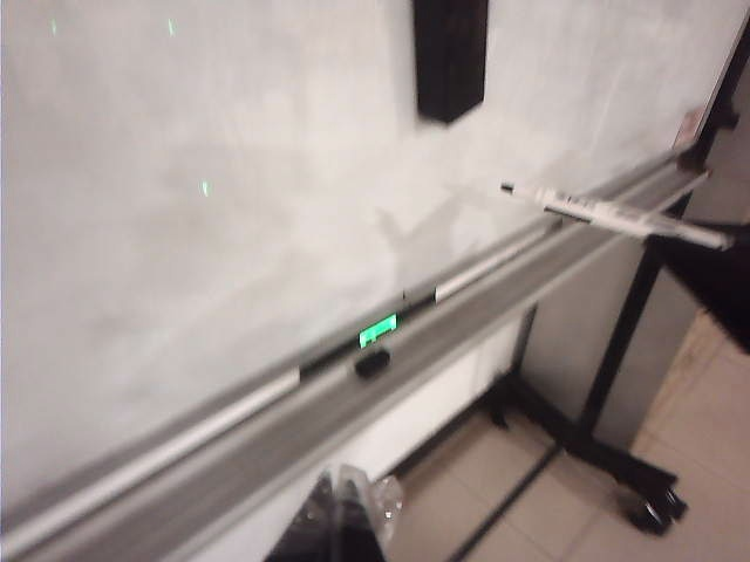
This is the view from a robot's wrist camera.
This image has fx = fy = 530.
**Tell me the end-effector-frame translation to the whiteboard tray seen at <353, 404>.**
left: 21 millimeters, down: 232 millimeters and forward: 281 millimeters

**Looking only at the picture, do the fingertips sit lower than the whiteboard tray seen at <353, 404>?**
yes

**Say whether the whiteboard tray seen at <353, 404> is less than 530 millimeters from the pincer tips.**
yes

